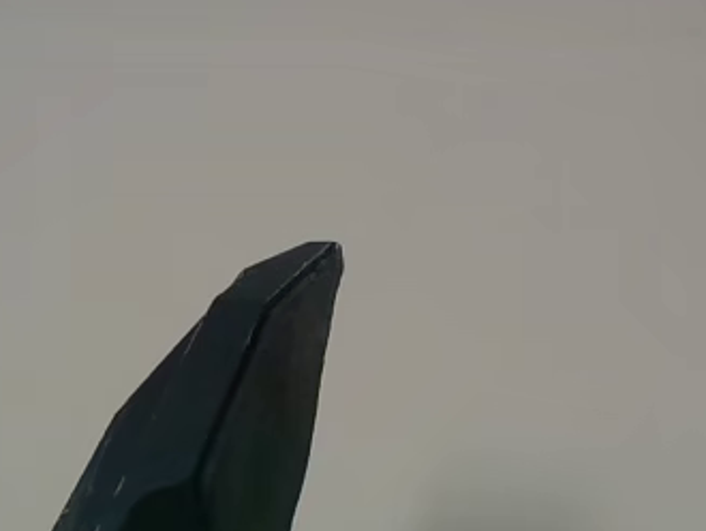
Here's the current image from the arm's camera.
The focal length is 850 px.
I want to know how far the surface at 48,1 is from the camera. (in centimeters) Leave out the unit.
51.4
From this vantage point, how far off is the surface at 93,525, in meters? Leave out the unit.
0.076
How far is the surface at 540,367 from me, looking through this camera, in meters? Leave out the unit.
0.229
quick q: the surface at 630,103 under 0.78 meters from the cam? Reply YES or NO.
YES
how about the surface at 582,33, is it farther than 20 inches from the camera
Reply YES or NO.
NO
